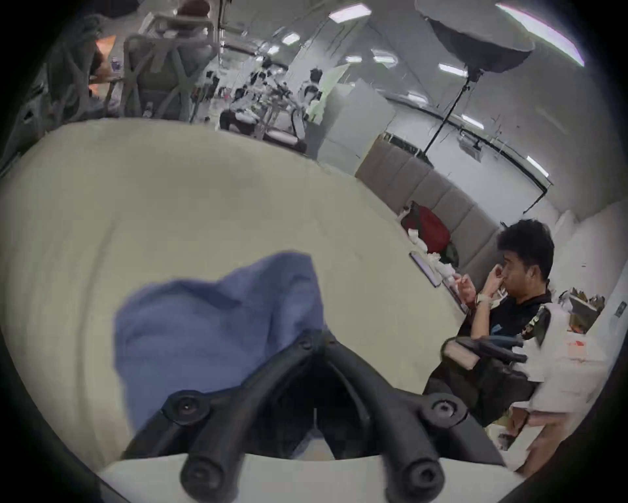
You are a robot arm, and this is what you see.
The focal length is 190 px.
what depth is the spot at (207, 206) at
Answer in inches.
around 11.5 inches
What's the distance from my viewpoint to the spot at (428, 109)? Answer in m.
around 4.750 metres
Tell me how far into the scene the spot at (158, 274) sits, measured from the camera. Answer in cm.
around 16.4 centimetres
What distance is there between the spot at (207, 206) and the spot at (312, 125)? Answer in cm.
around 365.1 centimetres
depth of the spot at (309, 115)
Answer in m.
around 2.807 metres
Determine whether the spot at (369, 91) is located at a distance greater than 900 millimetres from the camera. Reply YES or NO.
YES
